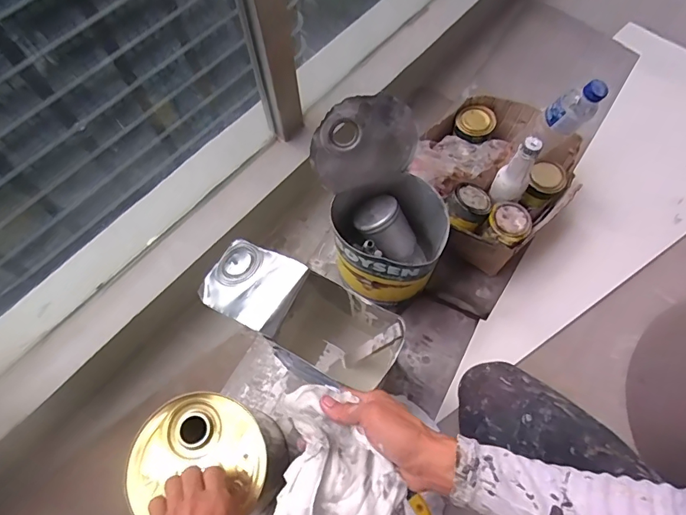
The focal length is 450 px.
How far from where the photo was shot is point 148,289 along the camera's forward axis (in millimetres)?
709

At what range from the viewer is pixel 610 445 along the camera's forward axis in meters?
0.519

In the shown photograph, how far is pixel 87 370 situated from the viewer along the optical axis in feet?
2.490

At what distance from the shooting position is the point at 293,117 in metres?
0.766

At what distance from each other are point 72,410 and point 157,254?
302 millimetres

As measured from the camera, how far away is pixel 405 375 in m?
0.748

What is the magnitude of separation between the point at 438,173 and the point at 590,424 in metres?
0.435

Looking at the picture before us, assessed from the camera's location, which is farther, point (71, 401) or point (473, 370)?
point (71, 401)

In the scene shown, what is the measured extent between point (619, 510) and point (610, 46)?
1.006m

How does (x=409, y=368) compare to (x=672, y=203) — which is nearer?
(x=409, y=368)

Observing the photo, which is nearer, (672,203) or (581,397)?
(581,397)

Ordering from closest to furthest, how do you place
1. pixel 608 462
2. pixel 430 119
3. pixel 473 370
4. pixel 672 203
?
pixel 608 462, pixel 473 370, pixel 672 203, pixel 430 119

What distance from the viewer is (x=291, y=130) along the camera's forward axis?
2.592ft

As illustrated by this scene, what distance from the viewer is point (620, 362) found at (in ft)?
2.459

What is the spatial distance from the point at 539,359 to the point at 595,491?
1.407 feet

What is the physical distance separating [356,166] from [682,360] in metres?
0.543

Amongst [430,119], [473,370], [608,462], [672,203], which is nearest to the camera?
[608,462]

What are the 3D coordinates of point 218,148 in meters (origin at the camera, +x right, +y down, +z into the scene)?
(-0.214, -0.187, 0.771)

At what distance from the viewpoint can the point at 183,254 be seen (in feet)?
2.392

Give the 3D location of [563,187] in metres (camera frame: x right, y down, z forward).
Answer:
(0.390, -0.124, 0.796)

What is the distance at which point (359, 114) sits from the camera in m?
0.578

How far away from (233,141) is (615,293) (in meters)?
0.731

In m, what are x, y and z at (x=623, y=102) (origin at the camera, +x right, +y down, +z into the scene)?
(0.680, -0.375, 1.089)
